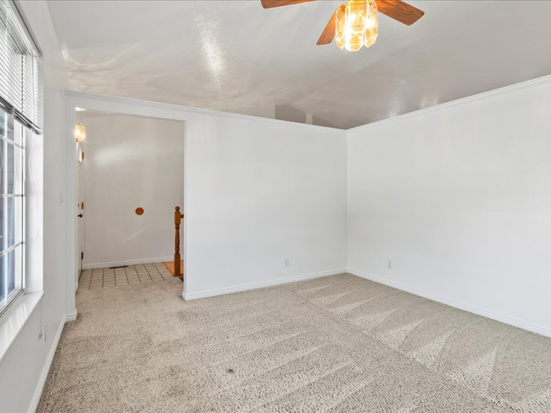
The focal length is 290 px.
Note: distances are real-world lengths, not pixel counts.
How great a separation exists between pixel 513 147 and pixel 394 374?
240cm

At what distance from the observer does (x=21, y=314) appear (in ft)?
4.71

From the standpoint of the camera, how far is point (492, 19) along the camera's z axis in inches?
97.5

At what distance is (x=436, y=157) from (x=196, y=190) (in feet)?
9.29

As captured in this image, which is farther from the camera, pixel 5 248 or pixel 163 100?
pixel 163 100

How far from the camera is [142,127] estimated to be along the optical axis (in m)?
5.16

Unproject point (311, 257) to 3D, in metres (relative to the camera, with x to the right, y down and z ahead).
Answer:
(0.52, 0.75, 4.30)

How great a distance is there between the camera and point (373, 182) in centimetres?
423

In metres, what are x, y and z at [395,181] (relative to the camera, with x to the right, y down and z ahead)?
(1.59, -0.34, 3.93)

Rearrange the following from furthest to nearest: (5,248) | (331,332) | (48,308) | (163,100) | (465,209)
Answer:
(163,100), (465,209), (331,332), (48,308), (5,248)

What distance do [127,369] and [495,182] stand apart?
11.9 feet

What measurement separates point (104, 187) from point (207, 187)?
2.54 meters

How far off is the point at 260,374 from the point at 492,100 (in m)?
3.32

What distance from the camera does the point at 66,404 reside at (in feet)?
5.42

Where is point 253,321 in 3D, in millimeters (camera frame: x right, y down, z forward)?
(-221, 1126, 2841)

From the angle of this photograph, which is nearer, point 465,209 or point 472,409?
point 472,409

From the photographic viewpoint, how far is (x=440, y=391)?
1.86m

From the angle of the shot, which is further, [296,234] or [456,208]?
[296,234]

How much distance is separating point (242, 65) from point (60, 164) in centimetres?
203

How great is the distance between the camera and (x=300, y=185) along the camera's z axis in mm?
4175

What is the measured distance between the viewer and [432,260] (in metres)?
3.51

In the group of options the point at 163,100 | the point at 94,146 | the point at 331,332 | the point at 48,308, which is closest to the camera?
the point at 48,308

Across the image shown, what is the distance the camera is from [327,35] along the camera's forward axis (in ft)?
6.96
